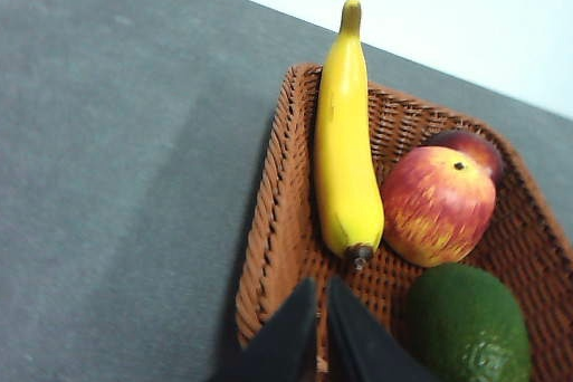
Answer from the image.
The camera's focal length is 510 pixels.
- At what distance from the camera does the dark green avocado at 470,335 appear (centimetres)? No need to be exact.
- about 23cm
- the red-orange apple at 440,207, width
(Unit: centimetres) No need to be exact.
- about 8cm
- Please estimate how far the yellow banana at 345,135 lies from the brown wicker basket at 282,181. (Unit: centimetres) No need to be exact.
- about 9cm
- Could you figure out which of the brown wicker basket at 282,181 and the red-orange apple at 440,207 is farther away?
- the red-orange apple
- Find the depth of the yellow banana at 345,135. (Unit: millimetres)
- about 338mm
